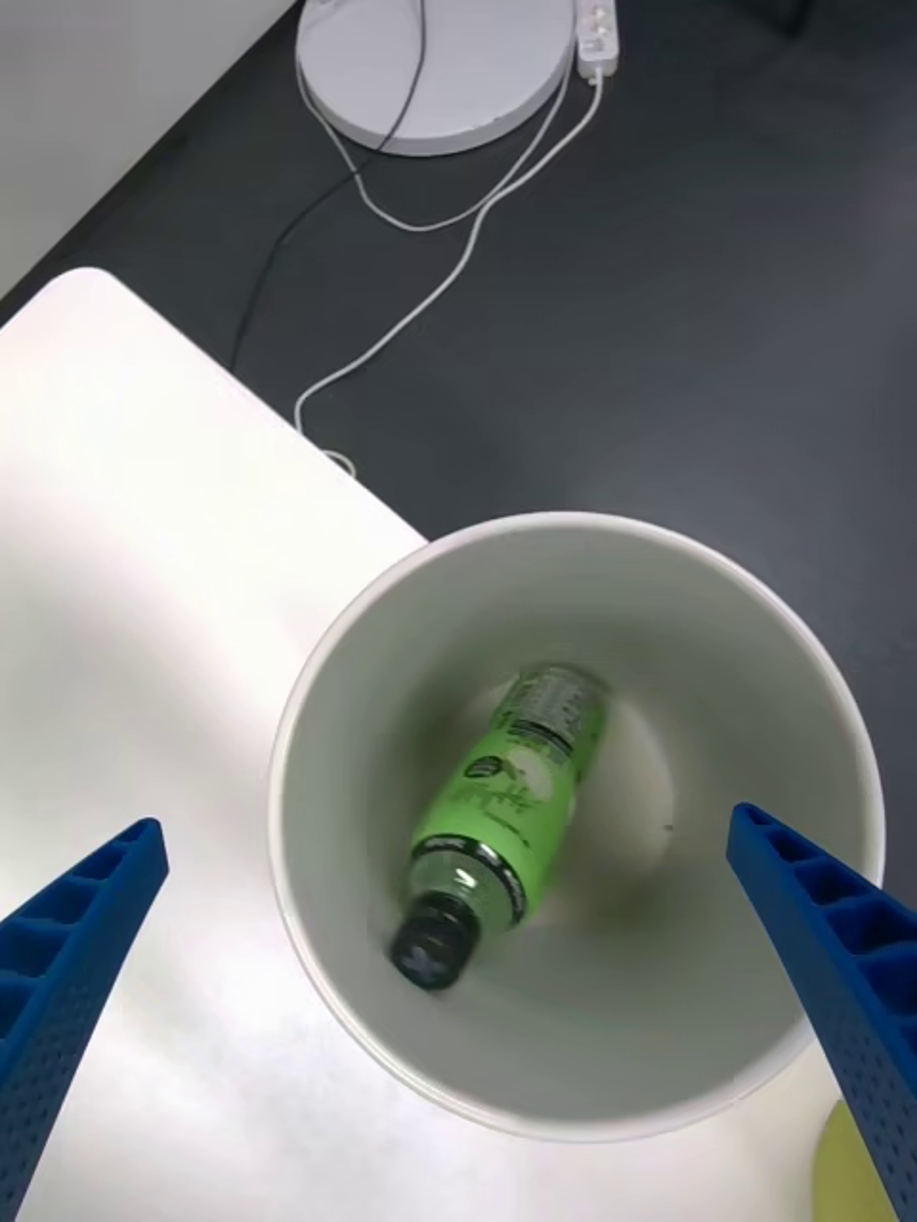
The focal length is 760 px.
width of the bottle in cm? -> 6.0 centimeters
To grasp the black cap, what opening width is needed in cm? -> 3.0 centimeters
What's the 3D distance the black cap seen at (438, 940) to the bottle seen at (488, 846) in cm? -> 4.2 centimeters
